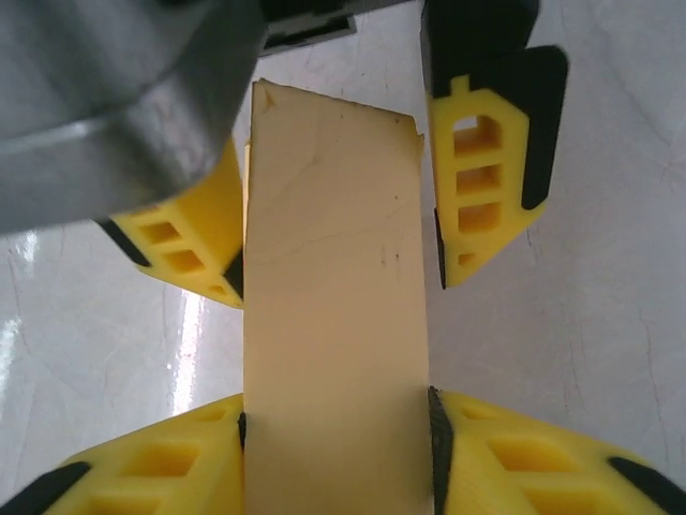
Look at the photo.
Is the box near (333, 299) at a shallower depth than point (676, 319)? yes
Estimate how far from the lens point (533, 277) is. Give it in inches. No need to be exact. I'd estimate 7 inches.
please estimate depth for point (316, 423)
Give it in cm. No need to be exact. Roughly 8 centimetres from the viewpoint.
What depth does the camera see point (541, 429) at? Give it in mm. About 71 millimetres.
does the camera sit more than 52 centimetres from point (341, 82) no
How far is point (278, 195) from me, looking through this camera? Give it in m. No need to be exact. 0.09 metres or so.
